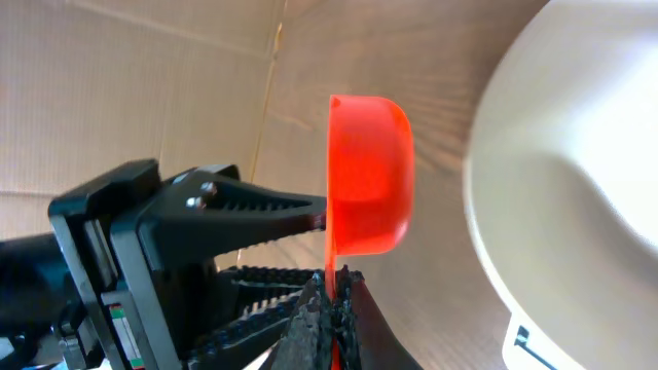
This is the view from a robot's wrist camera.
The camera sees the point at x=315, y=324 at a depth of 7.0 cm.
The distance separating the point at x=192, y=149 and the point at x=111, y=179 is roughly 69.2 cm.
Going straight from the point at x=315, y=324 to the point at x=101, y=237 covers 8.7 cm.
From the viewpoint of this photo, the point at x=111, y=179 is 13.6 cm away.
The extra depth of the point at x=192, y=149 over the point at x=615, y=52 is 63.2 cm.
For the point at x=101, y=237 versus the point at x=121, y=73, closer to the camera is the point at x=101, y=237.
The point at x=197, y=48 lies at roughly 72.6 cm from the camera.
